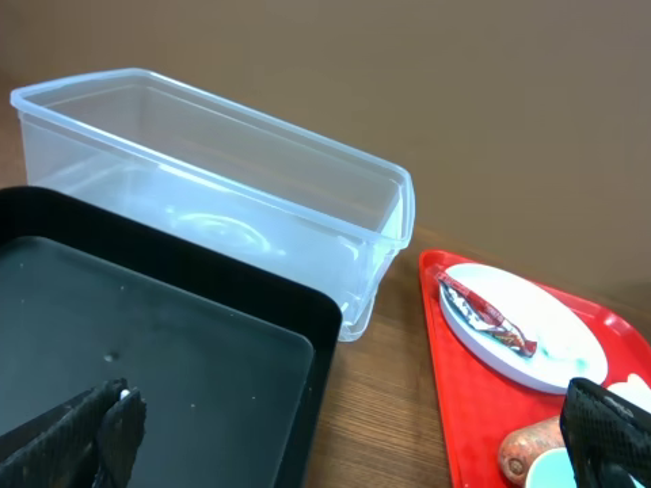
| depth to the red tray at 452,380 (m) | 0.37 |
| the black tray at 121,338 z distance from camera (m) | 0.30 |
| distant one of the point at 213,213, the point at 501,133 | point at 501,133 |
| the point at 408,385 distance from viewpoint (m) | 0.35 |
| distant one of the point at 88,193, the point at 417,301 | point at 417,301 |
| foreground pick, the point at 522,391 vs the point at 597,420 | point at 597,420 |
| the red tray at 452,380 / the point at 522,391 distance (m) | 0.07 |
